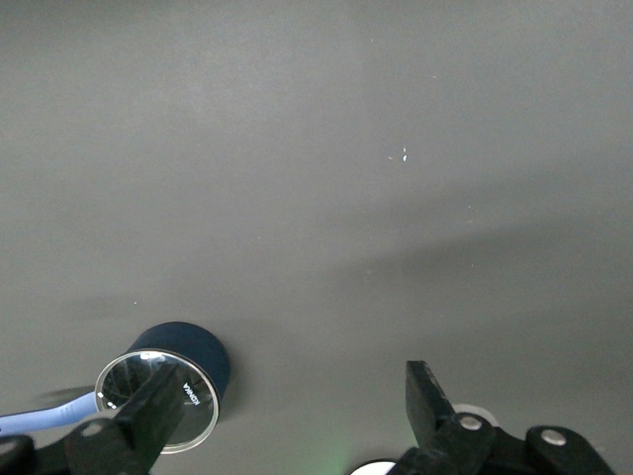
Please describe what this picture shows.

The picture shows a plain grey surface with a dark blue cylindrical container with a clear lid and a light blue handle-like piece beside it at the lower left, and black gripper fingers along the bottom edge.

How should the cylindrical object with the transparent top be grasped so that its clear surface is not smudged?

By its sides, gently.

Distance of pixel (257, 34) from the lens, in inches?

18.1 inches.

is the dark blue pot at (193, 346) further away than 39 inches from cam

No.

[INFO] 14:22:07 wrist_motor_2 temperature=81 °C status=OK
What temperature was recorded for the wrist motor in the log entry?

81 °C

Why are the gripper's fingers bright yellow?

The gripper's fingers are not yellow; they are black.

